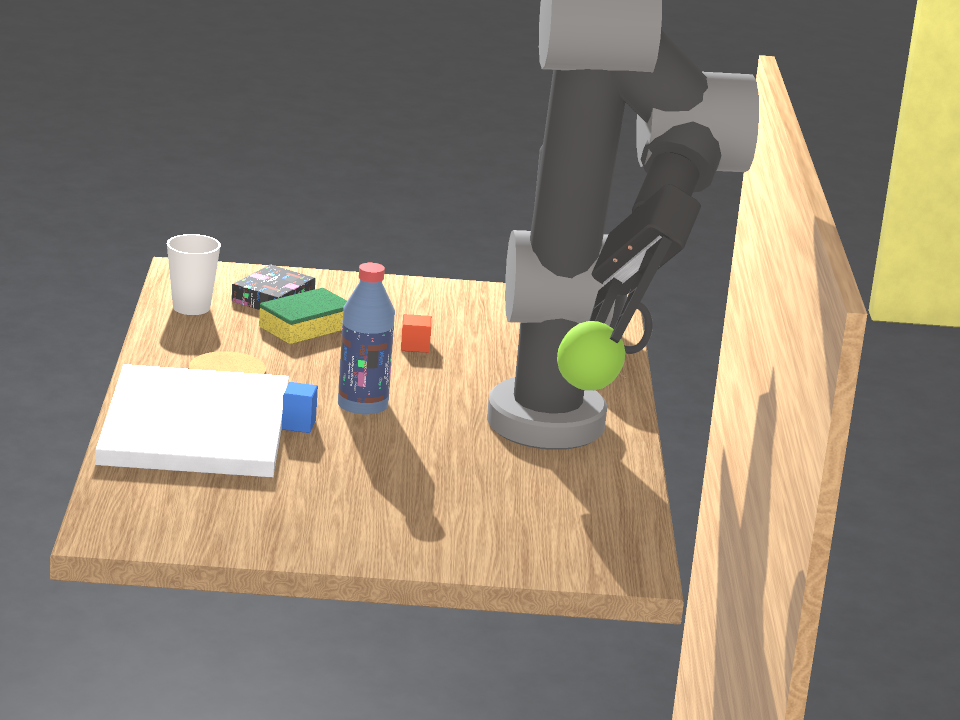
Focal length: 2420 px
> distance from camera to the box at pixel (x=193, y=421) (metres)? Roughly is fine.
2.8 m
> Please estimate how far the bottle at pixel (x=366, y=344) lies from the cup at pixel (x=192, y=272). (Unit: metres) Roughly is fine.
0.3 m
> Camera distance of the cup at pixel (x=192, y=272) (metres)? Roughly is fine.
3.1 m
